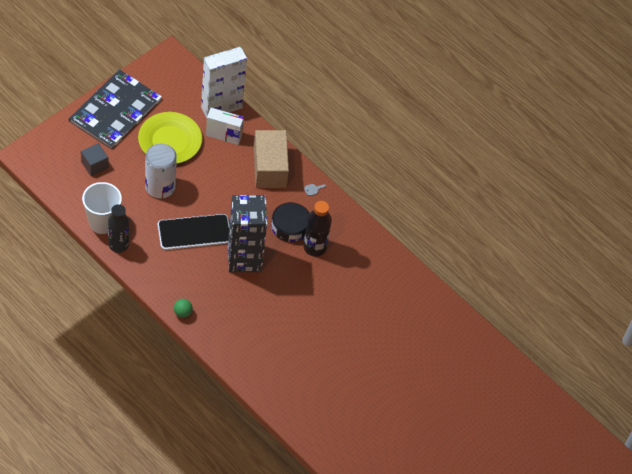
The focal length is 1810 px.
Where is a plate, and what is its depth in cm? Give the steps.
Position in the image: (171, 134)
Endpoints: (141, 126), (200, 145)
Span in pixels = √((200 - 141)² + (145 - 126)²) = 62 px
Physical span ≈ 13.8 cm
Distance = focal length × physical span / span in pixels = 1810 × 13.8 / 62 = 402.9 cm
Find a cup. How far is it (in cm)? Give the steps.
Position in the image: (100, 205)
Endpoints: (90, 225), (108, 183)
Span in pixels = √((108 - 90)² + (225 - 183)²) = 46 px
Physical span ≈ 9.7 cm
Distance = focal length × physical span / span in pixels = 1810 × 9.7 / 46 = 381.7 cm
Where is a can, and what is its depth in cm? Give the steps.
Position in the image: (160, 171)
Endpoints: (145, 171), (175, 171)
Span in pixels = 175 - 145 = 30 px
Physical span ≈ 6.4 cm
Distance = focal length × physical span / span in pixels = 1810 × 6.4 / 30 = 386.1 cm
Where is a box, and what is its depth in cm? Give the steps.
Position in the image: (271, 159)
Endpoints: (270, 130), (270, 187)
Span in pixels = 187 - 130 = 57 px
Physical span ≈ 12.6 cm
Distance = focal length × physical span / span in pixels = 1810 × 12.6 / 57 = 400.1 cm
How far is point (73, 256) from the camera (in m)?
4.705
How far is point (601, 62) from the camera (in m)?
5.212
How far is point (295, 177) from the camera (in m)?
3.999
